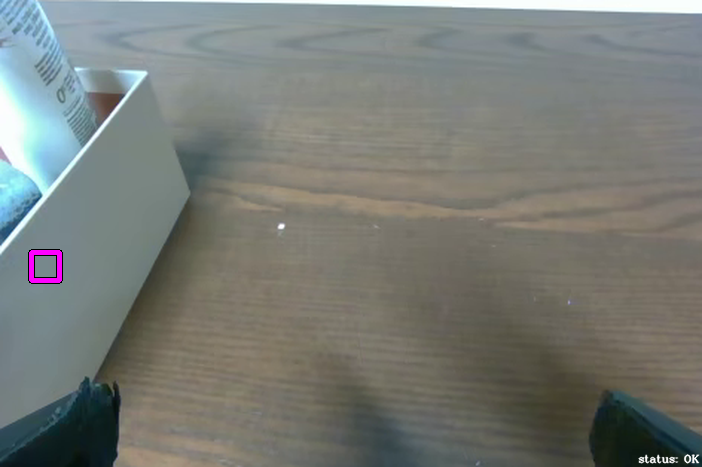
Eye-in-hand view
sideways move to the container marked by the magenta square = Left: 13.0 centimetres.
